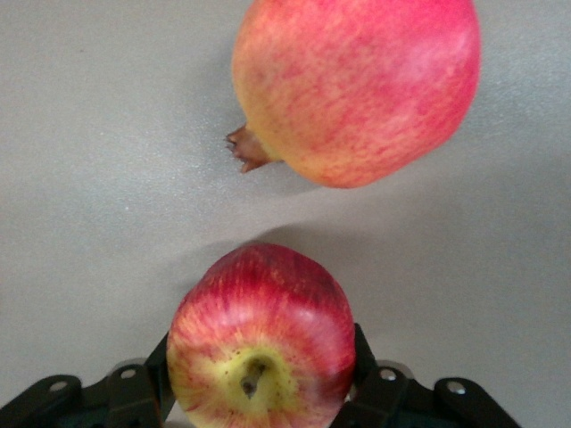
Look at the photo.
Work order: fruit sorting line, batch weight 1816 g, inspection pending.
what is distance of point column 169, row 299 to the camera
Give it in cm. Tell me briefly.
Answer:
It's 17.6 cm away.
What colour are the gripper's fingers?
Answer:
Black
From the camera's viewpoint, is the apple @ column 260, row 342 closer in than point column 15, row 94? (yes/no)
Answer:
yes
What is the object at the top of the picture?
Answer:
A pomegranate
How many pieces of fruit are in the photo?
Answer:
There are two pieces of fruit.
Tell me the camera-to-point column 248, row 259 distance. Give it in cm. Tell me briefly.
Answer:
12.2 cm, roughly.
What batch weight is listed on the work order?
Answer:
1816 g
